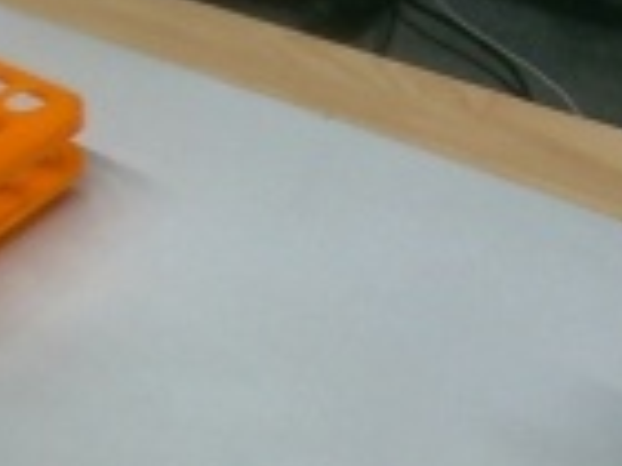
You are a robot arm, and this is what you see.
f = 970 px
Question: Q: distance between the spot at (615, 73) and the spot at (459, 441)? Report lengths in inches.
Answer: 61.3

Question: Quick one: the spot at (122, 51) or the spot at (459, 441), which is farther out from the camera?
Answer: spot at (122, 51)

Question: Is the spot at (188, 59) further back in the scene than the spot at (415, 290)? Write 1 for yes and 0 for no.
Answer: 1

Question: Which sits in front relative to the camera, the spot at (91, 286) or the spot at (615, 73)?
Answer: spot at (91, 286)

Question: The spot at (490, 264) — depth? Report lengths in inches.
Answer: 15.2

Question: what is distance between the spot at (188, 59) and the spot at (122, 51)
Report lengths in inches.
Answer: 1.8

